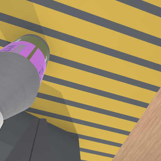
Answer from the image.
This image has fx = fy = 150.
depth excess of the box near (14, 131) over the bottle near (1, 89) (cm):
15
depth excess of point (125, 89) over point (55, 7) (cm):
8
depth excess of point (74, 104) over point (56, 7) (cm):
8
depth excess of point (109, 158) over point (98, 73) (cm):
11
lens-to-point (131, 80) distance (cm):
30
direct distance point (74, 104)–the bottle near (1, 89) (cm):
21
